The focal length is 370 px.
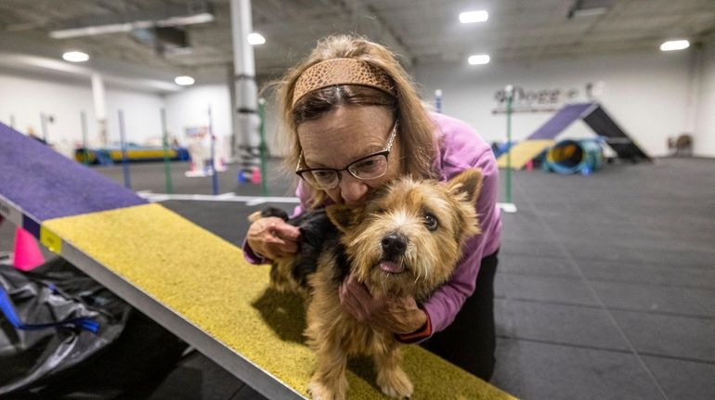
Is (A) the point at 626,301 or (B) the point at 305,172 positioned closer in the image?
(B) the point at 305,172

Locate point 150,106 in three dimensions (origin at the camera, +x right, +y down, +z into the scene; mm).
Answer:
(-12616, -5727, 22672)

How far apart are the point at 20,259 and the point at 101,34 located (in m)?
14.0

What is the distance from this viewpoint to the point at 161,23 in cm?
1117

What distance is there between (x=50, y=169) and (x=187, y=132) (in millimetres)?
20454

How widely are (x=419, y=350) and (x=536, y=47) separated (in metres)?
16.0

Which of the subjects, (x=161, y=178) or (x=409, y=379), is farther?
(x=161, y=178)

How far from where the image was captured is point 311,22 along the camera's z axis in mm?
9781

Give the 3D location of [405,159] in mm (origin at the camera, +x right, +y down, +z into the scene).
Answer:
(150, -128, 1166)

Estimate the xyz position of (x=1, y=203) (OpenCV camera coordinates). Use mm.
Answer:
(-1633, 17, 1702)

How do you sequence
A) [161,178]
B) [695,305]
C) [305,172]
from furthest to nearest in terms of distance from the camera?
[161,178]
[695,305]
[305,172]

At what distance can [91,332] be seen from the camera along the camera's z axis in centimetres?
147

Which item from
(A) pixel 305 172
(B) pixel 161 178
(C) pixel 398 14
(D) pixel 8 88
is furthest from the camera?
(D) pixel 8 88

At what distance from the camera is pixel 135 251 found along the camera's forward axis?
1.79m

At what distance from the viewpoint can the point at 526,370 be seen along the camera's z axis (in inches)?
68.2

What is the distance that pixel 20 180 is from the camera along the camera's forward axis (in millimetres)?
1910

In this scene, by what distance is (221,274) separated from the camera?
1.92m

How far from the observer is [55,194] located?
6.57 ft

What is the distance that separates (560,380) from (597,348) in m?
0.41

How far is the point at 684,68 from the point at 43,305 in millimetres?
19018

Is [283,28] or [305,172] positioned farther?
[283,28]

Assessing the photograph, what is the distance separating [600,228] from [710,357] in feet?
9.89

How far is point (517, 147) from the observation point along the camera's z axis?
11.6 m
